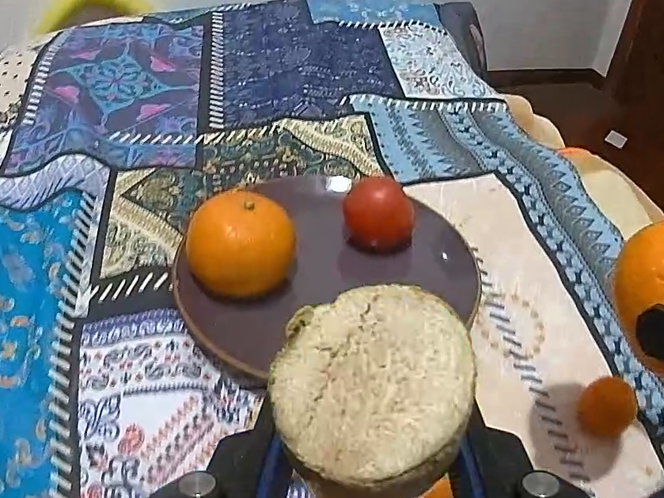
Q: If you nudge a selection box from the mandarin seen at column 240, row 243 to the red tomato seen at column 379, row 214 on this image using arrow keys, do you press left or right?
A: Right
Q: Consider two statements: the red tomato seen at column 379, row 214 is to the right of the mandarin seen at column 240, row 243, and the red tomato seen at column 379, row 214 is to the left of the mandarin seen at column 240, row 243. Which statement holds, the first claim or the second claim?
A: The first claim
